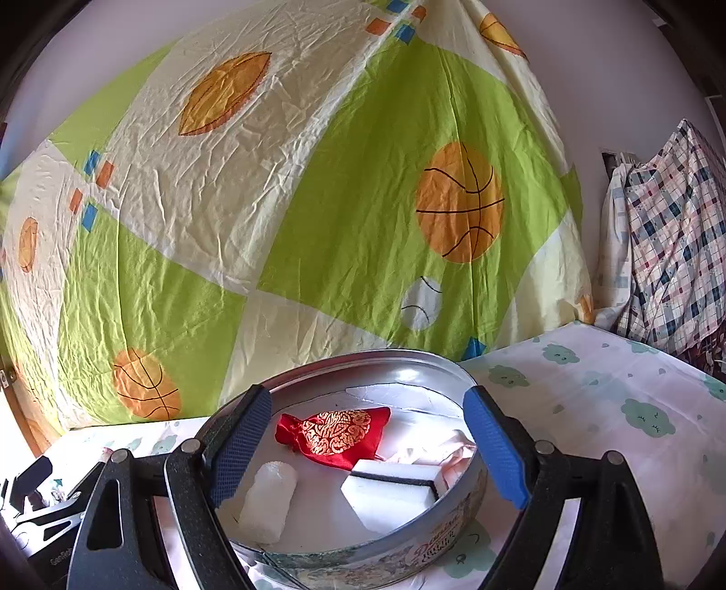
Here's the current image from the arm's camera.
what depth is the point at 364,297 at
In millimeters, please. It's 365 mm away.
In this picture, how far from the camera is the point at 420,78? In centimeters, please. 28.9 cm from the camera.
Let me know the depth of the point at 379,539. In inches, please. Approximately 3.8 in.
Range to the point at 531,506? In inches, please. I'd estimate 1.8 in.
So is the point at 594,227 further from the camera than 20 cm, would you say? yes
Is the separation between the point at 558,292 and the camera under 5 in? no
